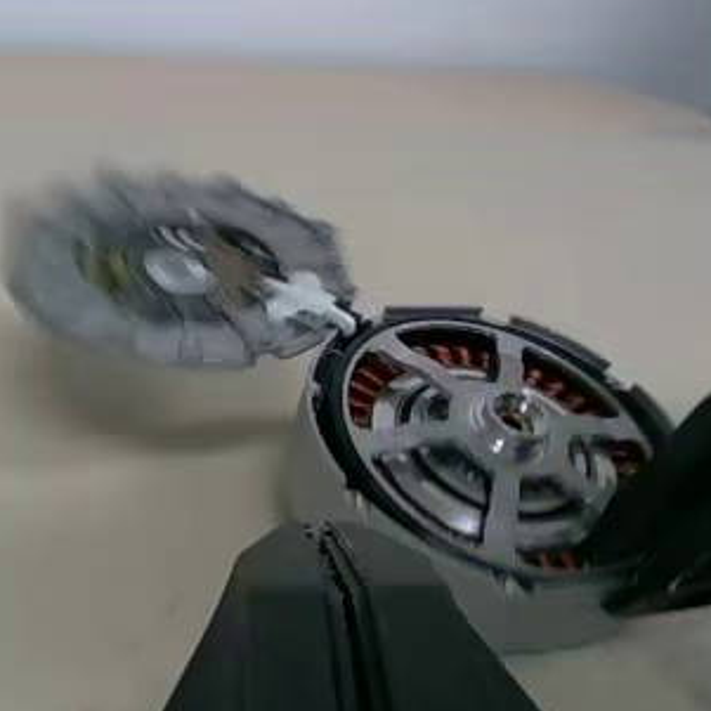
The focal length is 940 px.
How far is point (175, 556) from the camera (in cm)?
21.3
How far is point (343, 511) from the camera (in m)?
0.197
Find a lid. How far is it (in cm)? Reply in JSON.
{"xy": [164, 270], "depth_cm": 23.2}
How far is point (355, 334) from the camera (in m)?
0.230
